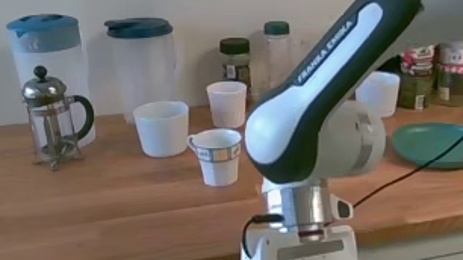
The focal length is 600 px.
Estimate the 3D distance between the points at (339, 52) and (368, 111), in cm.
13.4
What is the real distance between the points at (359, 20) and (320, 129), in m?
0.117
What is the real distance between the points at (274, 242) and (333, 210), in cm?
10.2
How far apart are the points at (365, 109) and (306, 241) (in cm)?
18.4
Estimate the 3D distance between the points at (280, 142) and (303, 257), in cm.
18.8
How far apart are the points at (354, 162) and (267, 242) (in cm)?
13.8
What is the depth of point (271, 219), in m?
0.732
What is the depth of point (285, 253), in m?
0.727
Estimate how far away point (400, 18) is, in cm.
56.5
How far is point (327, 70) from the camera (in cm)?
60.2
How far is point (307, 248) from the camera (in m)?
0.762
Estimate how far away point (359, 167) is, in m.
0.704
